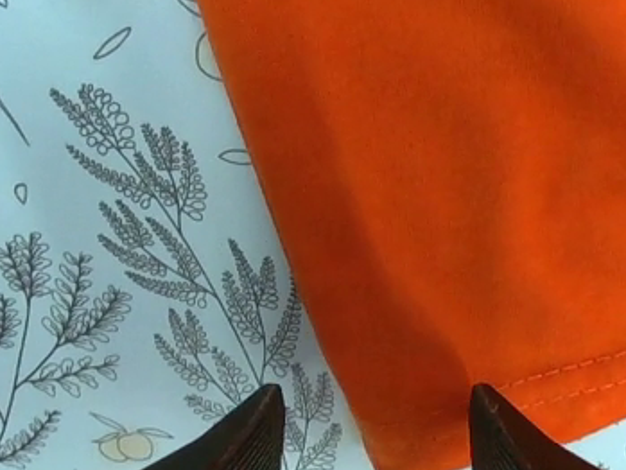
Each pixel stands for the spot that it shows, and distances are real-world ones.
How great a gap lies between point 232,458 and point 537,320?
0.252 feet

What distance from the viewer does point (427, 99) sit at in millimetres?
127

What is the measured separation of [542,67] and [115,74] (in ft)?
0.244

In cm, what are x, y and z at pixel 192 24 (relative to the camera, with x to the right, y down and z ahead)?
(-2.0, -3.5, 12.5)

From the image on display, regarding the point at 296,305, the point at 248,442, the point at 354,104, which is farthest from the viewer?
the point at 296,305

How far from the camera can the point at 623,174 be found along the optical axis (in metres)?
0.130

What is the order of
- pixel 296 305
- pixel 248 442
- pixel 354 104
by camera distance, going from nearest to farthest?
pixel 248 442 < pixel 354 104 < pixel 296 305

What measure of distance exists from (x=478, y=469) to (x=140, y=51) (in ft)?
0.314

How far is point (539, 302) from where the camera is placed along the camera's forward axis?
14.4cm

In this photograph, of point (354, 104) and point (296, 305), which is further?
point (296, 305)

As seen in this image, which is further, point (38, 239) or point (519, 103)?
point (38, 239)

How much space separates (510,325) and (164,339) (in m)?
0.076

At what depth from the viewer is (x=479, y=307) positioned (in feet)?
0.478

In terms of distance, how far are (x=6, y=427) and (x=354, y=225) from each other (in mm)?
101

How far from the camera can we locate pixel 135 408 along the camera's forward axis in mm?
168

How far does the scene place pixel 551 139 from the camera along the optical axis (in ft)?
0.421

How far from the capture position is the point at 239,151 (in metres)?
0.135

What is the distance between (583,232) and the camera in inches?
5.37

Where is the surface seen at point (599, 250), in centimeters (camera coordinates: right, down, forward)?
(5.8, 0.3, 13.8)

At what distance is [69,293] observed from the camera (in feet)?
0.502

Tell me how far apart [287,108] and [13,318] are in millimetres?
78

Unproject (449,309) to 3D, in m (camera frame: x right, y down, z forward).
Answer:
(0.029, 0.016, 0.146)
